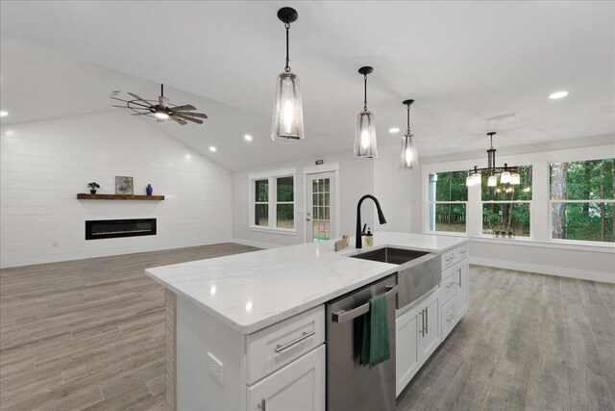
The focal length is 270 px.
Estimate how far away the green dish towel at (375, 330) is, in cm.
130.1
